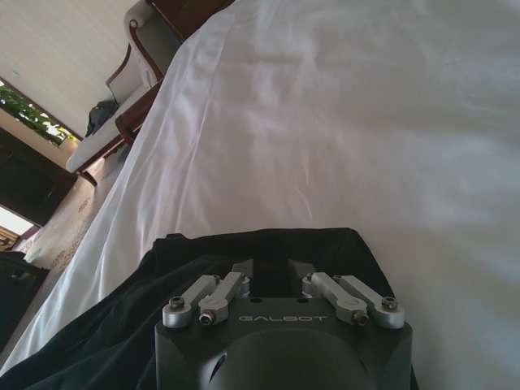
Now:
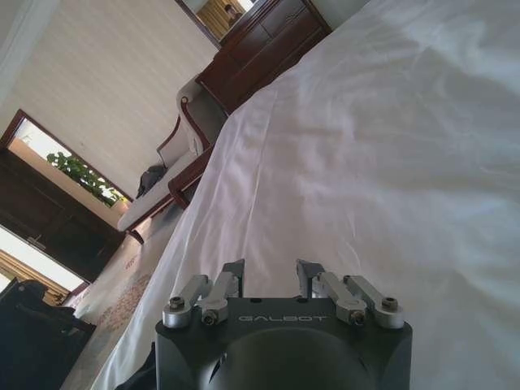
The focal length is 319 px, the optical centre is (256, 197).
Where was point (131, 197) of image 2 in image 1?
[80, 136]
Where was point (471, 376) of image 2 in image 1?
[432, 359]
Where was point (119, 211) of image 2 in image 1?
[69, 151]
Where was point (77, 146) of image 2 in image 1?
[9, 74]
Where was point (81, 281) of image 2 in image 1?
[31, 225]
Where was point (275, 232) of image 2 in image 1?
[218, 177]
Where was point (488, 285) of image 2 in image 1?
[462, 248]
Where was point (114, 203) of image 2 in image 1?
[62, 142]
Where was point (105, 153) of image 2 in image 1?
[45, 85]
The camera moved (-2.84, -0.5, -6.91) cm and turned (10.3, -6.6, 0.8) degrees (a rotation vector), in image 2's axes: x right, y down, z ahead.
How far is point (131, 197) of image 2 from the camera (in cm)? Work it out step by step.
Match in image 1: (80, 136)
Lens distortion: small
Corrected for the turn = (80, 136) rotated by (-10.3, 6.6, -0.8) degrees = (127, 198)
Parallax in x = 127 - 131 = -4 px, too small to triangulate
Depth by eye: about 438.8 cm
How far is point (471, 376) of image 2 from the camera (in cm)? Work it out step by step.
Match in image 1: (432, 359)
Lens distortion: small
Corrected for the turn = (432, 359) rotated by (-10.3, 6.6, -0.8) degrees = (514, 454)
Parallax in y = 454 - 376 = 78 px
Pixels from centre = 454 - 197 = 257 px
Depth = (focal length * move down - pixels from centre * move ahead) / parallax = (319 * (-0.5) - 257 * (-6.91)) / 78 = (-159.5 - (-1775.87)) / 78 = 1616.37 / 78 = 20.7 cm
